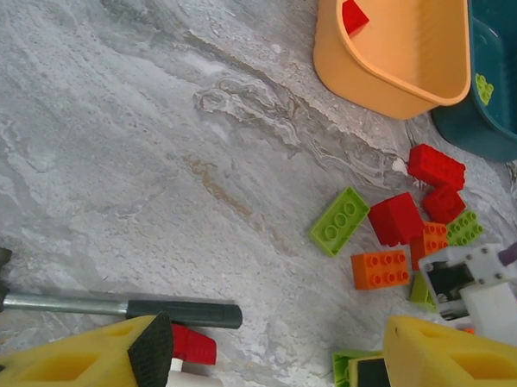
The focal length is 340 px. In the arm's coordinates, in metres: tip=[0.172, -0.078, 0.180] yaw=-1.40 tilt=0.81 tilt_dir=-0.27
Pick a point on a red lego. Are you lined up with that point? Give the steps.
Red lego: pixel (396, 220)
Going straight down, the gripper lands at: (181, 314)
Error right in the image ≈ 0.183 m
Error up in the image ≈ 0.079 m
Image right, in the arm's axes = (cos(yaw), sin(yaw)) = (cos(-1.40), sin(-1.40)) = (0.170, -0.985)
Image up, in the arm's axes = (-sin(yaw), cos(yaw)) = (0.985, 0.170)
Move = error right × image right + error up × image up = 0.183 × (0.170, -0.985) + 0.079 × (0.985, 0.170) = (0.109, -0.167) m
Goal = tip + move = (0.172, -0.078) + (0.109, -0.167) = (0.281, -0.245) m
Distance to move = √(0.109² + (-0.167)²) = 0.199 m
Lined up (within 0.02 m)? 0.199 ≥ 0.02, so no
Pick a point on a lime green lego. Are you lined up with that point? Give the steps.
Lime green lego: pixel (348, 210)
Going straight down, the gripper lands at: (181, 314)
Error right in the image ≈ 0.147 m
Error up in the image ≈ 0.090 m
Image right, in the arm's axes = (cos(yaw), sin(yaw)) = (cos(-1.40), sin(-1.40)) = (0.170, -0.985)
Image up, in the arm's axes = (-sin(yaw), cos(yaw)) = (0.985, 0.170)
Move = error right × image right + error up × image up = 0.147 × (0.170, -0.985) + 0.090 × (0.985, 0.170) = (0.114, -0.129) m
Goal = tip + move = (0.172, -0.078) + (0.114, -0.129) = (0.286, -0.207) m
Distance to move = √(0.114² + (-0.129)²) = 0.172 m
Lined up (within 0.02 m)? 0.172 ≥ 0.02, so no
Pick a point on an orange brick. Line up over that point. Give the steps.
Orange brick: pixel (376, 271)
Going straight down, the gripper lands at: (181, 314)
Error right in the image ≈ 0.167 m
Error up in the image ≈ 0.034 m
Image right, in the arm's axes = (cos(yaw), sin(yaw)) = (cos(-1.40), sin(-1.40)) = (0.170, -0.985)
Image up, in the arm's axes = (-sin(yaw), cos(yaw)) = (0.985, 0.170)
Move = error right × image right + error up × image up = 0.167 × (0.170, -0.985) + 0.034 × (0.985, 0.170) = (0.062, -0.159) m
Goal = tip + move = (0.172, -0.078) + (0.062, -0.159) = (0.234, -0.237) m
Distance to move = √(0.062² + (-0.159)²) = 0.171 m
Already lined up (within 0.02 m)? 0.171 ≥ 0.02, so no
